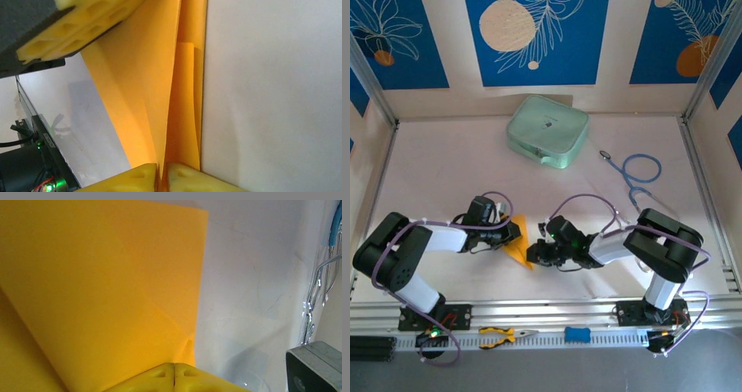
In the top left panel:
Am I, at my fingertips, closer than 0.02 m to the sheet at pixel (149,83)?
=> no
